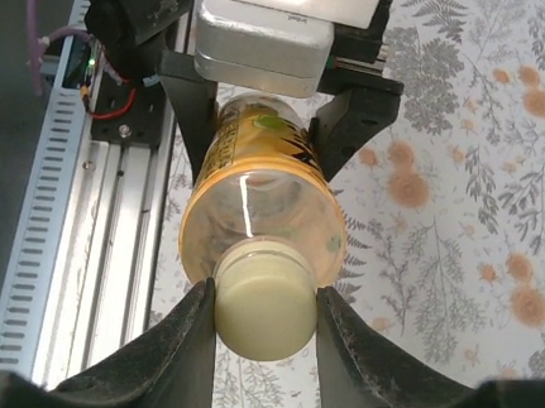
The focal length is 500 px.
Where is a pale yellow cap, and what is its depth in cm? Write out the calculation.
Location: (264, 278)
Opposite edges: (264, 240), (267, 360)
Size in pixels = √((267 - 264)² + (360 - 240)²) = 120 px
True size ≈ 3.5 cm
Depth = focal length × true size / size in pixels = 500 × 3.5 / 120 = 14.6 cm
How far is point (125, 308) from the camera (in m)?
0.46
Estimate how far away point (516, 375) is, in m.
0.48
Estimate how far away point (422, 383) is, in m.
0.08
